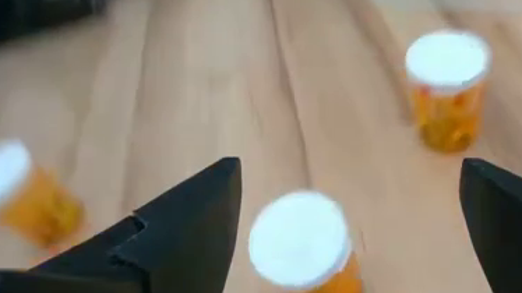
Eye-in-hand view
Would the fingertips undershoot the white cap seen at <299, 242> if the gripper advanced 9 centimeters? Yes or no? no
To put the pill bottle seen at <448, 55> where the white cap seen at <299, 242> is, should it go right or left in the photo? left
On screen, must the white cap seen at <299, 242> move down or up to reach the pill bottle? up
